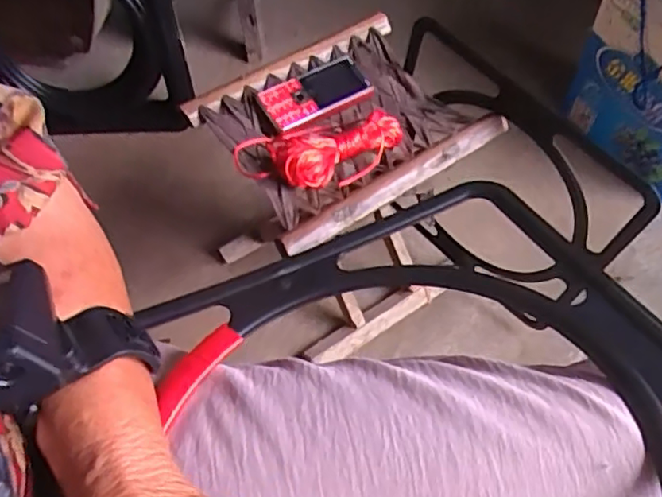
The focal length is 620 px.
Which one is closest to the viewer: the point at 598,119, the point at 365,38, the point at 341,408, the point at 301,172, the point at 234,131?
the point at 341,408

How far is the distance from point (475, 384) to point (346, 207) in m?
0.33

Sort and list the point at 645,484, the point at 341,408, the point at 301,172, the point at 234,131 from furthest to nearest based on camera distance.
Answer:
the point at 234,131 → the point at 301,172 → the point at 341,408 → the point at 645,484

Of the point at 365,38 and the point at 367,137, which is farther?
the point at 365,38

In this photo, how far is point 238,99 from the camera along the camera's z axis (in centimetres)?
70.5

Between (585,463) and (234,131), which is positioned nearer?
(585,463)

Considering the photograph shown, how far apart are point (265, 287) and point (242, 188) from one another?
0.68 meters

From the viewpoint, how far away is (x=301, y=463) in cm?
30.1

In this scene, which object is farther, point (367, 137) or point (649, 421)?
point (367, 137)

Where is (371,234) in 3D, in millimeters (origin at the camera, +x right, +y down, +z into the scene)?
(27, -9, 410)

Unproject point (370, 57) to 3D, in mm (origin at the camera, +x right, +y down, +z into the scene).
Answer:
(49, -232, 764)

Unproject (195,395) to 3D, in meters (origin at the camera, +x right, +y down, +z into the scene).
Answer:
(-0.075, 0.082, 0.346)

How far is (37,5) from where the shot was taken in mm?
1038

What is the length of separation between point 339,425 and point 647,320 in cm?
16.7

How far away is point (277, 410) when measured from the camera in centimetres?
32.0

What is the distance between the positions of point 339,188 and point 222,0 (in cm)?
67.1

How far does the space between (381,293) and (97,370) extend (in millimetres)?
654

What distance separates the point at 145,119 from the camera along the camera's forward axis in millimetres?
1228

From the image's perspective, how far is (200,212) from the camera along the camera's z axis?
1051mm

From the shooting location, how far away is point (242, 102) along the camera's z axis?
0.70 metres

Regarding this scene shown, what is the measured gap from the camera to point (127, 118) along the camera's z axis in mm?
1240

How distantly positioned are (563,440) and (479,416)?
0.04m

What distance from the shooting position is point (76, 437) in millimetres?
267
